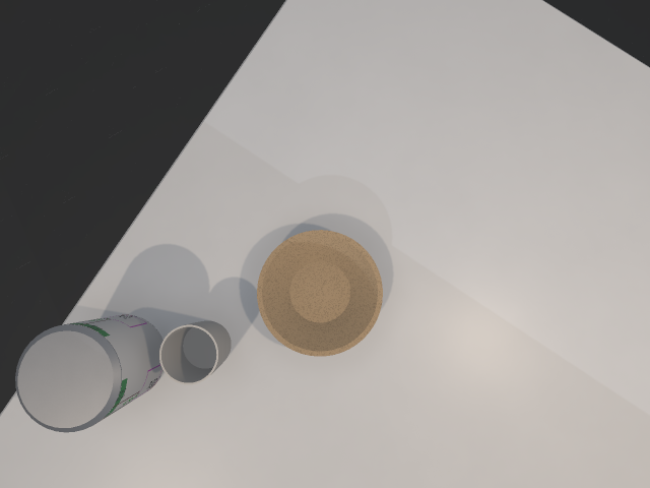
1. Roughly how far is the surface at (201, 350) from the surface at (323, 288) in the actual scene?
~12 cm.
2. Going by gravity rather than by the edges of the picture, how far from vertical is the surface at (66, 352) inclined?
~90 deg.
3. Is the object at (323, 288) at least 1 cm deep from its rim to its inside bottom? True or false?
True.
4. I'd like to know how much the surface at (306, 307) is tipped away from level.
~0 deg.
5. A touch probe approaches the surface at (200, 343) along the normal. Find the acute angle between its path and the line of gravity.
~0 deg.
